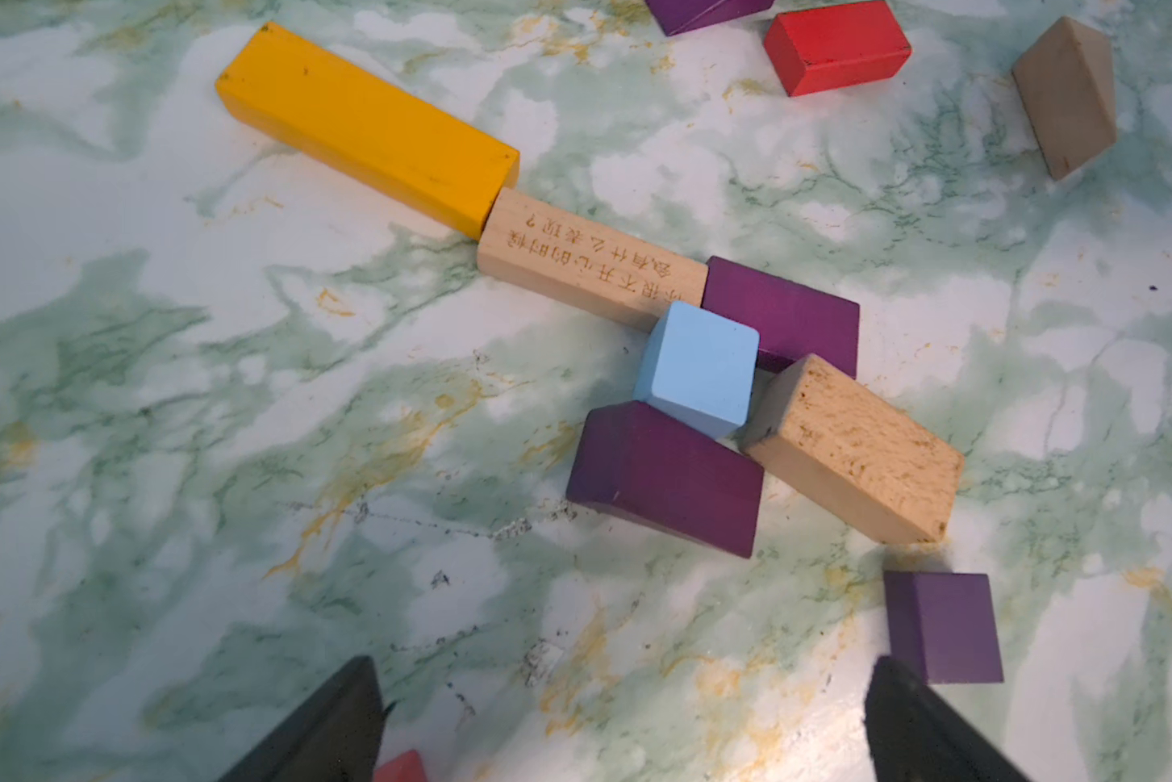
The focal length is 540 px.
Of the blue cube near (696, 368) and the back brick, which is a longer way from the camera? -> The back brick
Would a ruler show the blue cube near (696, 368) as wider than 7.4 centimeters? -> No
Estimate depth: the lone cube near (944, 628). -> 17.3 centimeters
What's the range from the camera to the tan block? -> 16.7 centimeters
